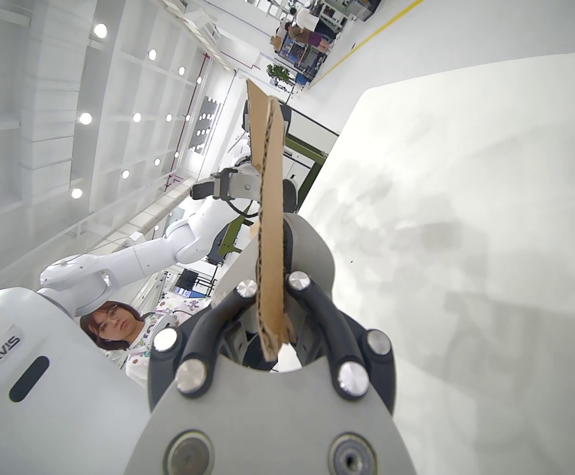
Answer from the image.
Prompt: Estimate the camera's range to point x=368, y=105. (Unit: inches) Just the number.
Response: 19.5

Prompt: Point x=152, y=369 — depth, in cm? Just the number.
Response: 6.1

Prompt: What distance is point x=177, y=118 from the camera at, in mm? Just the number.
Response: 5706

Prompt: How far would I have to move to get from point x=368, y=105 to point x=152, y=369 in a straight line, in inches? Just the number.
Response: 23.3

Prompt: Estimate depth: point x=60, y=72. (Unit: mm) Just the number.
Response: 2860

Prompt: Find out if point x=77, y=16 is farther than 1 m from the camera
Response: Yep.

